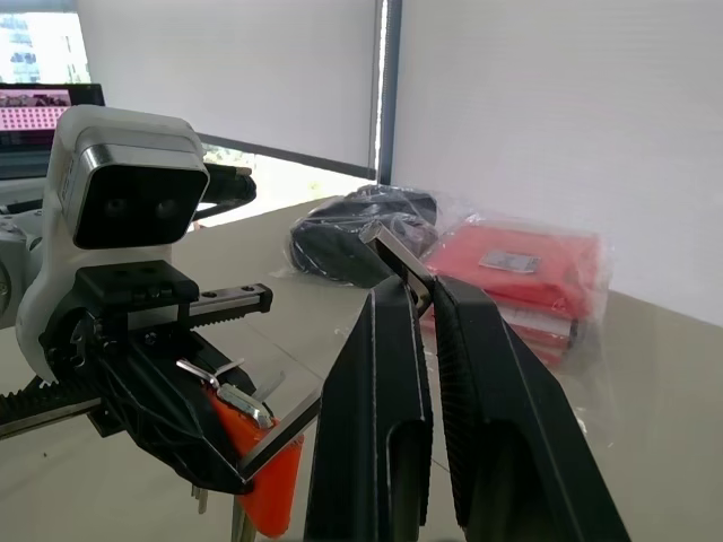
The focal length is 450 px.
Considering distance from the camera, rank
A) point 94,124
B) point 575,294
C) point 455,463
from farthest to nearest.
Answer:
point 575,294 > point 94,124 > point 455,463

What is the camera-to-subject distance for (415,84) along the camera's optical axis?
2.760 ft

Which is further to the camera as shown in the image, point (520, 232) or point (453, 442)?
point (520, 232)

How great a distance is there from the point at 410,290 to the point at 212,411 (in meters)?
0.075

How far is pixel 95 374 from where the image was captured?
154mm

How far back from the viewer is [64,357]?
16.6 cm

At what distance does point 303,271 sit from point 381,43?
0.524m

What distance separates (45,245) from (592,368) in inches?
17.02

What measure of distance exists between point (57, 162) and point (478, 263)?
16.61 inches

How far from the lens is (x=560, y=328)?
43.5 cm

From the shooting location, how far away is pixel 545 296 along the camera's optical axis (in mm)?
443

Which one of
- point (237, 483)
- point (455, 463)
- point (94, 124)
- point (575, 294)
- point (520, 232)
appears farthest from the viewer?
point (520, 232)

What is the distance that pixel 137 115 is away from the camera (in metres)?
0.163

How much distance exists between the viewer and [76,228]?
154 mm

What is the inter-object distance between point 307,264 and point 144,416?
45.6cm

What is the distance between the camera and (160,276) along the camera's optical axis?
177 millimetres

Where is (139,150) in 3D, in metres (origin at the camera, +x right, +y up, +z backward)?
(-0.075, 0.041, -0.154)

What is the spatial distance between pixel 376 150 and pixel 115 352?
2.675ft

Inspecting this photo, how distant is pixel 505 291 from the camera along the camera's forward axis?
1.482 feet

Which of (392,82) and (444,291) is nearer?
(444,291)

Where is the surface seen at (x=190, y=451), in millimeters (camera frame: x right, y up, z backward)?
(-45, -49, -119)

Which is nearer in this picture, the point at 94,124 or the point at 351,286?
the point at 94,124

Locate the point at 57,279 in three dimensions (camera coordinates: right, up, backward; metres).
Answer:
(-0.115, -0.004, -0.169)
